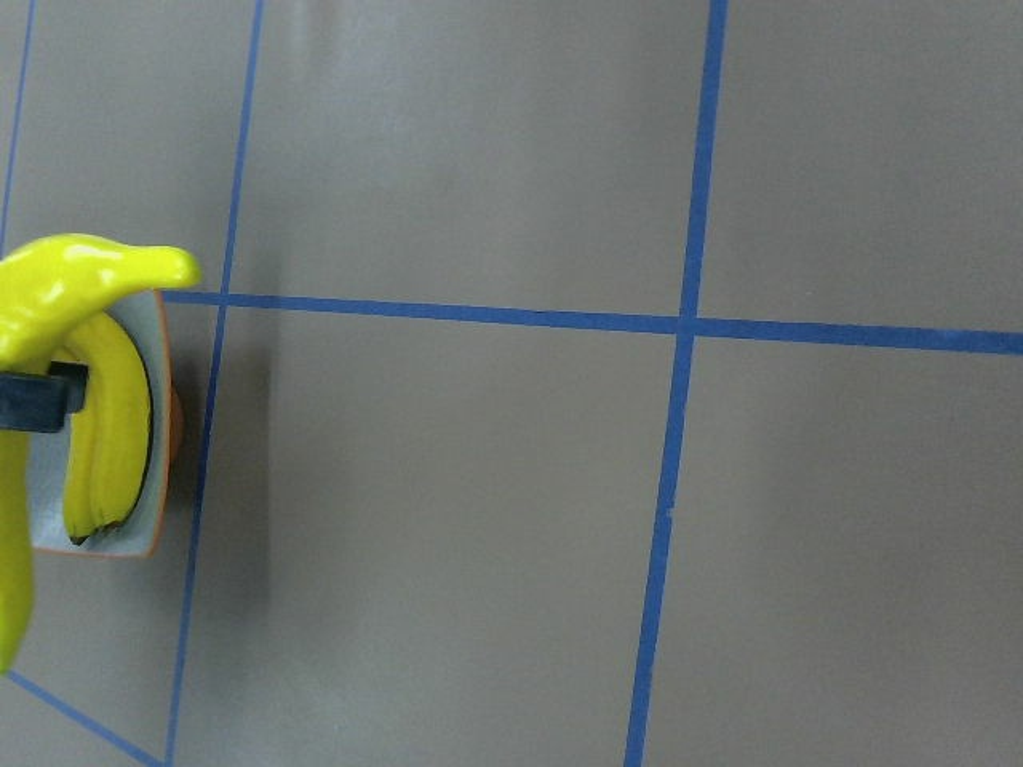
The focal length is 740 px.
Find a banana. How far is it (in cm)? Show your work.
Pixel: (112, 424)
Edge pixels: (107, 315), (107, 526)
Size in pixels = 526 - 315 = 211 px
Actual size ≈ 17.0 cm
Depth = focal length × actual size / size in pixels = 740 × 17.0 / 211 = 59.6 cm
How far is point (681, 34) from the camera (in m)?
0.419
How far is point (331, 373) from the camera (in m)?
0.547
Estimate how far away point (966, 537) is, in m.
0.333
